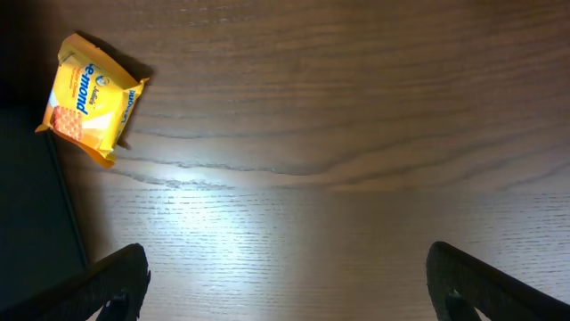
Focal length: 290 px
| forward TCP travel left to the crinkled yellow snack packet | 13.0 centimetres. |
| jaw alignment to the crinkled yellow snack packet | 13.2 centimetres left, 3.0 centimetres up. |
